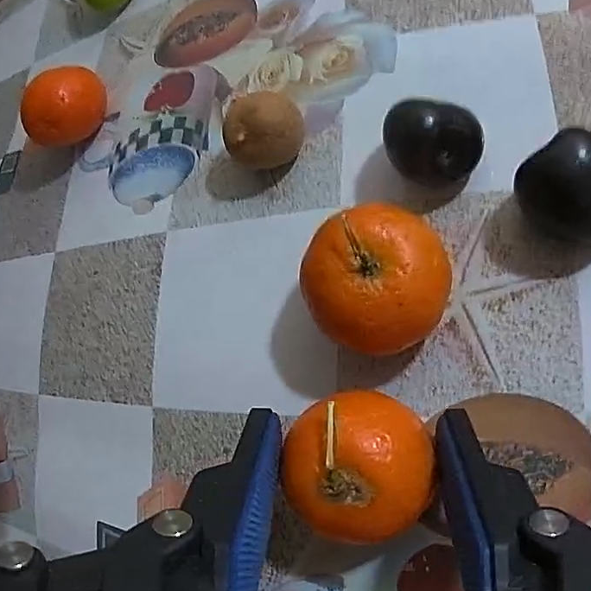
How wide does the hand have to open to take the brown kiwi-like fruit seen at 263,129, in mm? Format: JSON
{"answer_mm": 26}
